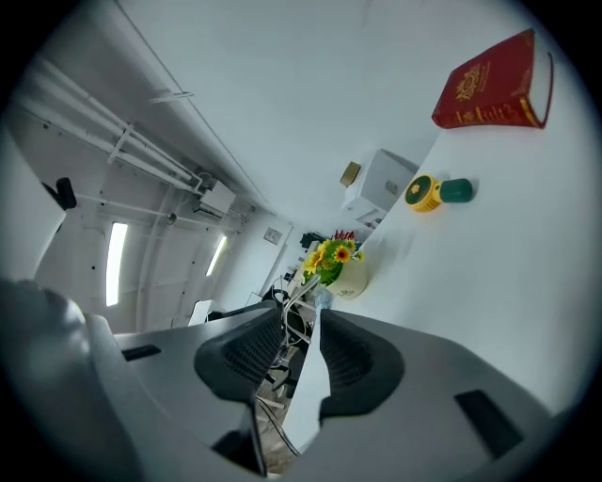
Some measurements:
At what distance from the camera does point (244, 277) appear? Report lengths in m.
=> 4.69
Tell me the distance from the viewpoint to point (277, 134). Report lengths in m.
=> 0.93
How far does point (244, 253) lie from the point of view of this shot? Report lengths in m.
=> 4.68
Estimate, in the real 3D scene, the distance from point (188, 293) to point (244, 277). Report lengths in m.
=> 1.86
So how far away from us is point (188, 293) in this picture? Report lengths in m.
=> 3.46
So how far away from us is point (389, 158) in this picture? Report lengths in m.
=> 0.59
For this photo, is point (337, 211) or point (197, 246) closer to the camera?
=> point (337, 211)
